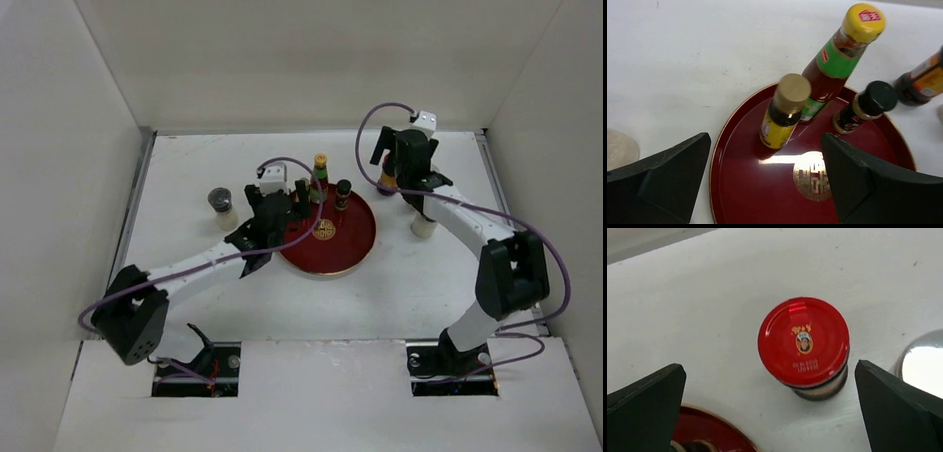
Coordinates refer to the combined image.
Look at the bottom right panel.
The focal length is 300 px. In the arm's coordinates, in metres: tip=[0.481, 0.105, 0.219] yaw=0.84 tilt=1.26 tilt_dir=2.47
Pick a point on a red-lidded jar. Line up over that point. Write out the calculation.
Red-lidded jar: pixel (803, 343)
Where the gripper would land: (813, 412)
Offset right in the image ≈ 0.010 m (measured parallel to the ground, though from here the point appears left of the landing spot)
Offset up in the image ≈ 0.032 m
Image right, in the arm's axes = (cos(yaw), sin(yaw)) = (cos(0.84), sin(0.84)) = (0.667, 0.745)
Image up, in the arm's axes = (-sin(yaw), cos(yaw)) = (-0.745, 0.667)
Move = offset right * image right + offset up * image up = 0.010 * (0.667, 0.745) + 0.032 * (-0.745, 0.667) = (-0.017, 0.029) m
Target = tip + move = (0.481, 0.105) + (-0.017, 0.029) = (0.464, 0.134) m
Length of the move = sqrt((-0.017)^2 + 0.029^2) = 0.034 m
Already lined up (within 0.02 m)? 0.034 >= 0.02, so no
